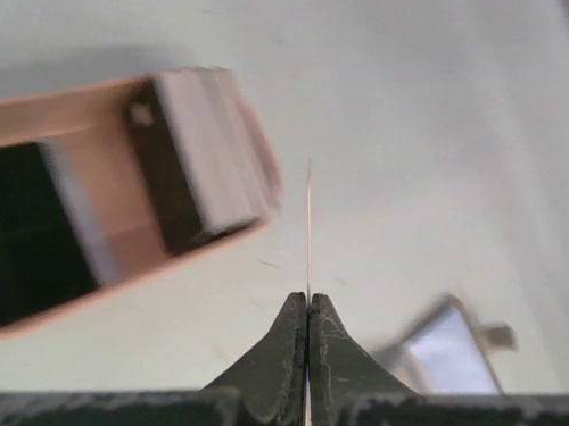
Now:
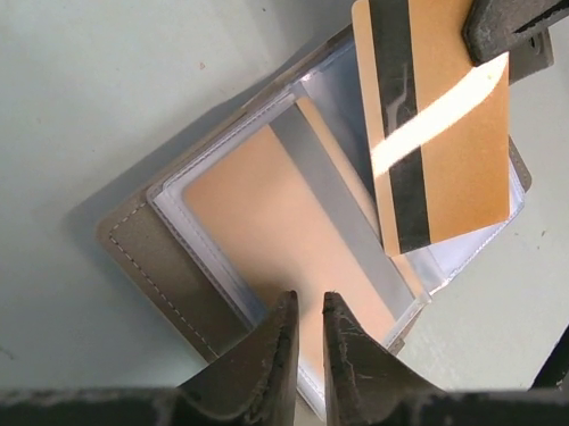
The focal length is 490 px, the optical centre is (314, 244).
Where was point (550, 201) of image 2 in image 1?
hidden
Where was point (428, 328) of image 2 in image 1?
out of view
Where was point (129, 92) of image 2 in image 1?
hidden
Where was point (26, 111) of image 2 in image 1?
hidden
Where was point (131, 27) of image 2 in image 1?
[351, 322]
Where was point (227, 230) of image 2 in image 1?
hidden
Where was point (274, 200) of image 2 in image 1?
hidden
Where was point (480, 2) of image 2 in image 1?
moved
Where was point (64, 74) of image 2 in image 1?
hidden
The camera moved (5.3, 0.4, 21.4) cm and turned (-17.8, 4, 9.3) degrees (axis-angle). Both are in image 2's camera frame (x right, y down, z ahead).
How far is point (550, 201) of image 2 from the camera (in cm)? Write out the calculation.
In image 1: hidden, so can't triangulate
Depth ~ 26.2 cm
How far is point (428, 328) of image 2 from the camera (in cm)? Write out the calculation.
In image 1: out of view, so can't triangulate
Depth ~ 20.3 cm
